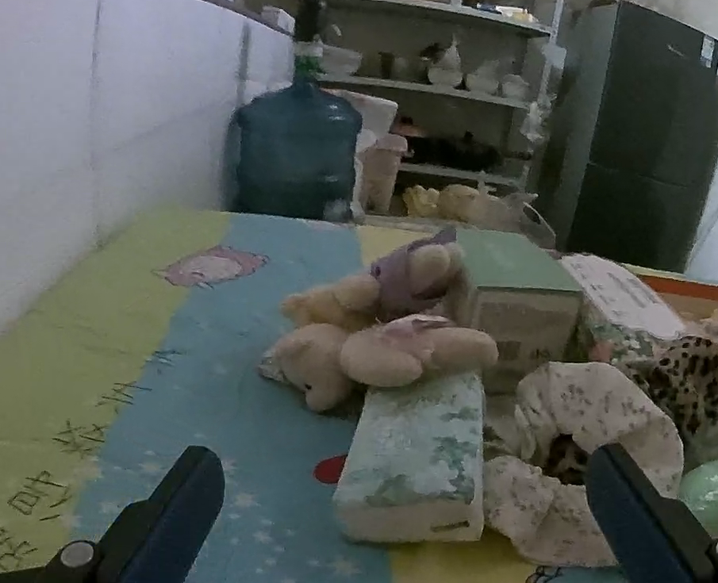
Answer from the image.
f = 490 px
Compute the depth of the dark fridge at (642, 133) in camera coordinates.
Roughly 67.4 in from the viewpoint.
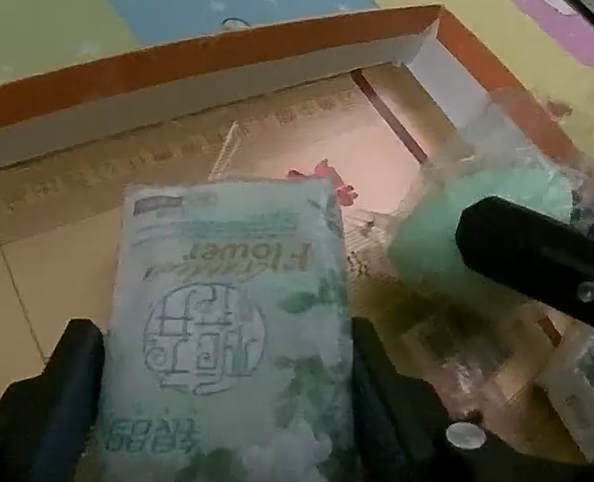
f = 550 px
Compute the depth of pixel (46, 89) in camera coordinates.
Roughly 5.2 in from the viewpoint.
